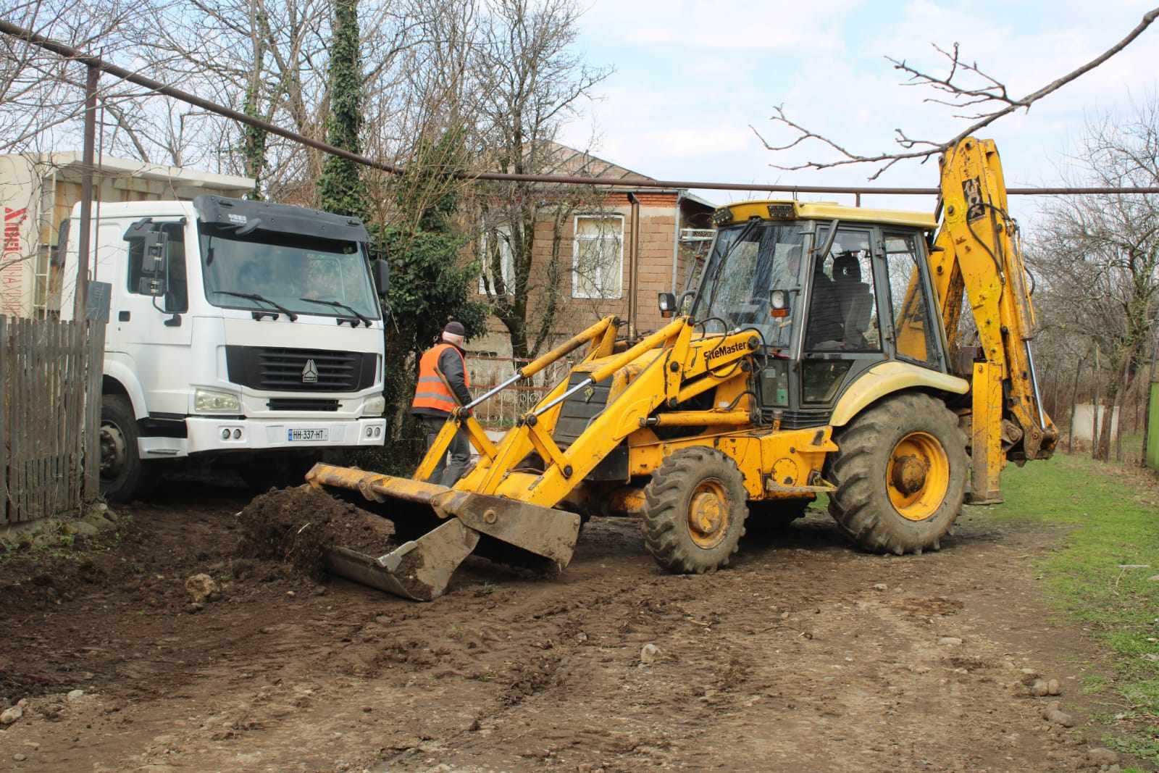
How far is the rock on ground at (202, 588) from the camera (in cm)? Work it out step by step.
Endpoints: (184, 588), (220, 588)
Actual span: about 22.6 cm
Apparent span = 220 - 184 = 36 px
Focal length: about 1110 px
Distance = focal length * actual span / apparent span = 1110 * 22.6 / 36 = 696.8 cm
